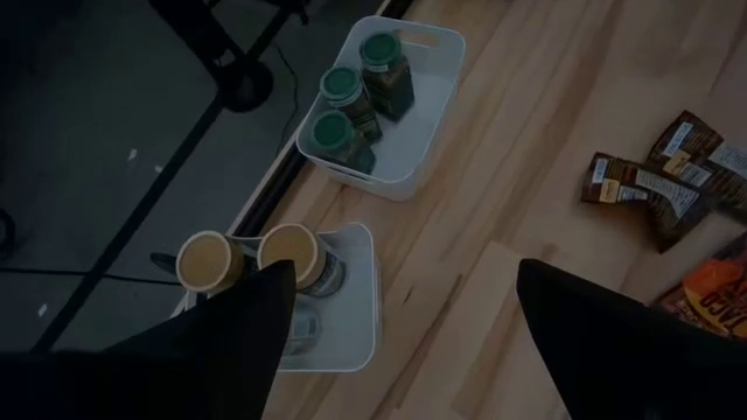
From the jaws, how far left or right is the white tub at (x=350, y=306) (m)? 0.039 m to the left
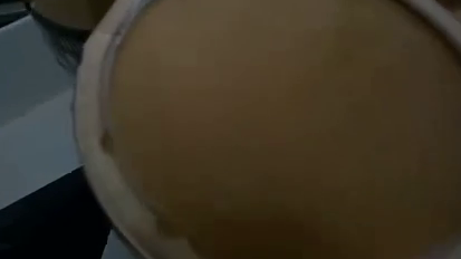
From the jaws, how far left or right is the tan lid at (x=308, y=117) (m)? 0.011 m to the right
